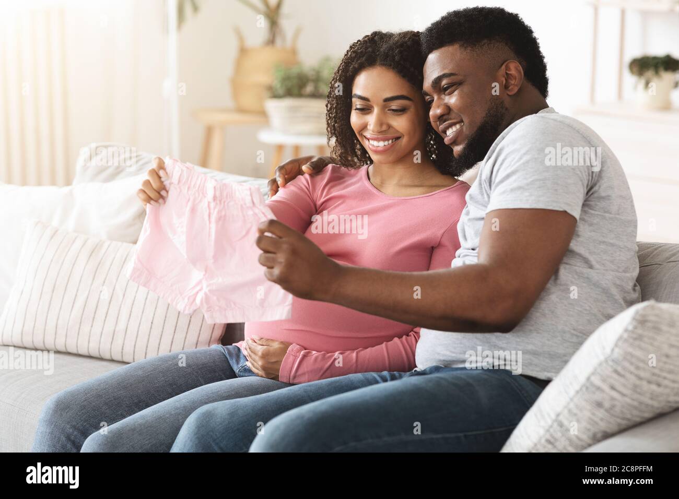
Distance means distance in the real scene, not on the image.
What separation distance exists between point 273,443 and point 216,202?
0.48m

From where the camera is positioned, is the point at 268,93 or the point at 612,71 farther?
the point at 268,93

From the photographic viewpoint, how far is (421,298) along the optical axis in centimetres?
114

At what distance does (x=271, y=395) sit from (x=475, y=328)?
40cm

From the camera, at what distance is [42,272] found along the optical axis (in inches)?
76.6

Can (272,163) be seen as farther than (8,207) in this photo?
Yes

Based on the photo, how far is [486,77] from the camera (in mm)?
1375

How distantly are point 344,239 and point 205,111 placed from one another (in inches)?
119

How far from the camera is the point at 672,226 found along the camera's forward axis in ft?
10.2

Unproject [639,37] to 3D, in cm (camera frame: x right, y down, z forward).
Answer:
(131, -93, 355)

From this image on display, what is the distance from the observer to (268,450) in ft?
3.66

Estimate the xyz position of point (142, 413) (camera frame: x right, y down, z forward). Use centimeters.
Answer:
(-35, 29, 144)

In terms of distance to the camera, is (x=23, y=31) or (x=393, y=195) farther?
(x=23, y=31)

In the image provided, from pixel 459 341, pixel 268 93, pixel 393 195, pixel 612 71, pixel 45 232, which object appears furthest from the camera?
pixel 268 93

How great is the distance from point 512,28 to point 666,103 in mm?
2052

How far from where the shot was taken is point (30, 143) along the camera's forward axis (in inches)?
151

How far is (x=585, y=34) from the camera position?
3703mm

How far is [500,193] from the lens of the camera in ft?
3.91

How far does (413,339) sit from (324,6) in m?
3.81

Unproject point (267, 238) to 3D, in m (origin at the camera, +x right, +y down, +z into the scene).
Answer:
(-0.10, -0.02, 1.16)

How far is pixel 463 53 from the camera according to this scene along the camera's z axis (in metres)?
1.38

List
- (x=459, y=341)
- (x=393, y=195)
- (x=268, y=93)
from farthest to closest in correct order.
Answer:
(x=268, y=93), (x=393, y=195), (x=459, y=341)
